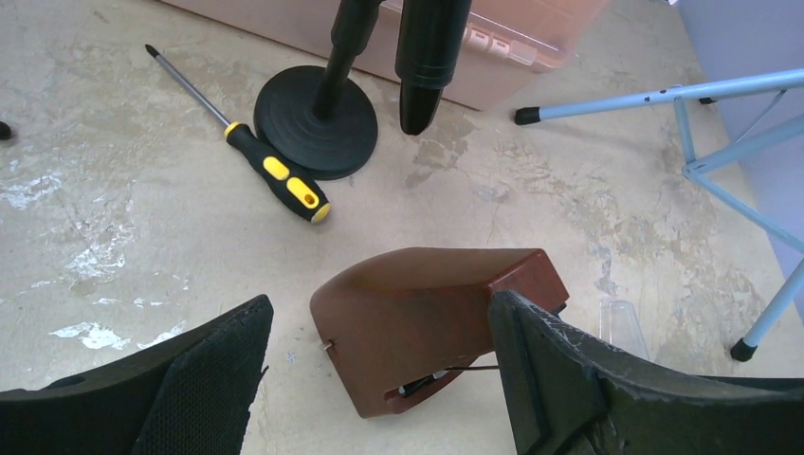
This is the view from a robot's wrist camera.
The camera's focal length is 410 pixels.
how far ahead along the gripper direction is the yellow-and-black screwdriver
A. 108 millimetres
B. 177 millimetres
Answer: B.
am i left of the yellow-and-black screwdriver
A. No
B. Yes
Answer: A.
